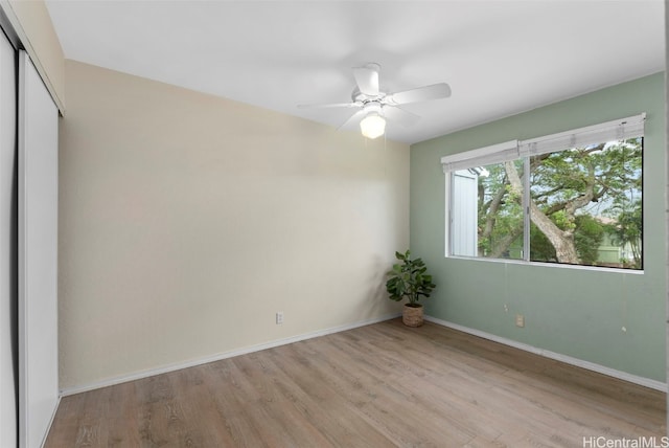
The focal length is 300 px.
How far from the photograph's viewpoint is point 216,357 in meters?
2.82

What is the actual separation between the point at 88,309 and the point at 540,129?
14.2 ft

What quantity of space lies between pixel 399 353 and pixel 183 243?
232 centimetres

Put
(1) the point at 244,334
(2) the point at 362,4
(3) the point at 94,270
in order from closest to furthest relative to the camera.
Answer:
(2) the point at 362,4, (3) the point at 94,270, (1) the point at 244,334

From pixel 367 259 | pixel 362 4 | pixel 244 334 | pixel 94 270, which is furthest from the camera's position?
pixel 367 259

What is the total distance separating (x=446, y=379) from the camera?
249 cm

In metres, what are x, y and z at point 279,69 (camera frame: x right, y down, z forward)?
(-0.43, -1.21, 2.35)

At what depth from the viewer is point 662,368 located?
7.52 ft

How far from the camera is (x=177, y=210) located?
8.63 ft

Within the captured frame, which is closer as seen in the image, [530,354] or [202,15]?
[202,15]

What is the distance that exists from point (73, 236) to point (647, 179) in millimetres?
4480

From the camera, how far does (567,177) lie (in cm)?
295

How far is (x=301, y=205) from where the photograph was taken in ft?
11.0

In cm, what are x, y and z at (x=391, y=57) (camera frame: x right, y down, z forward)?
(41, -120, 215)

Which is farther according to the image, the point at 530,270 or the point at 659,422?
the point at 530,270

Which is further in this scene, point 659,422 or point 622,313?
point 622,313

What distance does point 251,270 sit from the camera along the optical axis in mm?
3029

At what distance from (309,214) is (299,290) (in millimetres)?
867

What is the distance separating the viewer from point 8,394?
138 cm

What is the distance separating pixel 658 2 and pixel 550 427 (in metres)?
2.52

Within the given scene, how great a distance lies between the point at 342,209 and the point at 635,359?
295 centimetres

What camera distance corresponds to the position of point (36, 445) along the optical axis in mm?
1630

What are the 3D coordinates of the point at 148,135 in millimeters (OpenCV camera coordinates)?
(-1553, -739, 2508)
